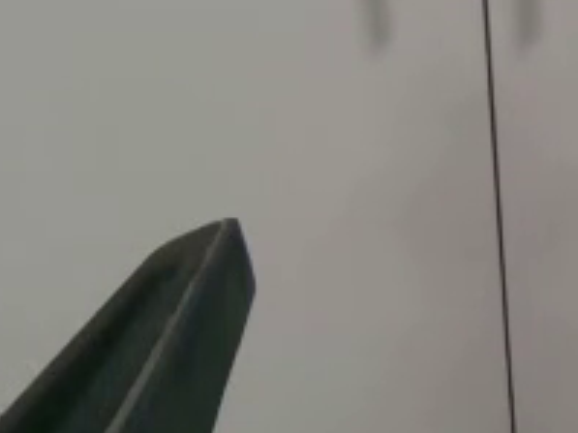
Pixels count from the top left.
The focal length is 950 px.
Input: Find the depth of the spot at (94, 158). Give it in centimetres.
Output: 61.6
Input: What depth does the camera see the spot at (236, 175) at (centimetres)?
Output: 60.3
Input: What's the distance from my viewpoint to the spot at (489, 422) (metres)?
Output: 0.687
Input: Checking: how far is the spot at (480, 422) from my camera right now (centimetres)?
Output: 68.8
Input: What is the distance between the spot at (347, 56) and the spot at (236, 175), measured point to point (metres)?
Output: 0.108
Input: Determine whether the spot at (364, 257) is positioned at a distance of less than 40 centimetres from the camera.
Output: No.
